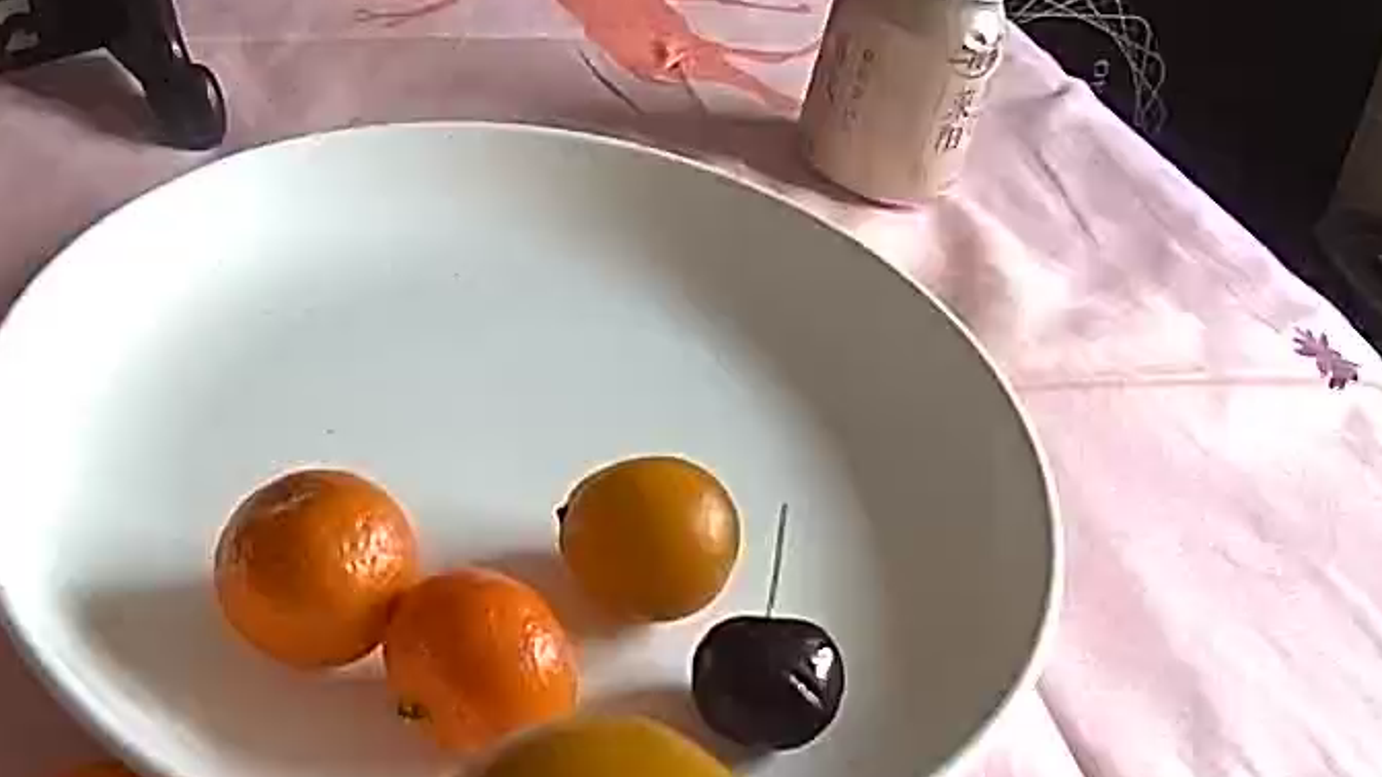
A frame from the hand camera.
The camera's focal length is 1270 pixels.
[request] Not the pixel distance, the real one: how far is the white plate near (476,315) from the large orange near (315,556)? (Unit: inches) Digits only.
[reply] 5.4
[request] The large orange near (315,556): how wide? (Unit: inches) Digits only.
[reply] 1.4
[request] which is deeper the dark cherry near (761,677) or the can near (920,17)
[reply] can
[request] Which object lies further away from the lens, the large orange near (315,556) or the white plate near (476,315)?
[reply] white plate
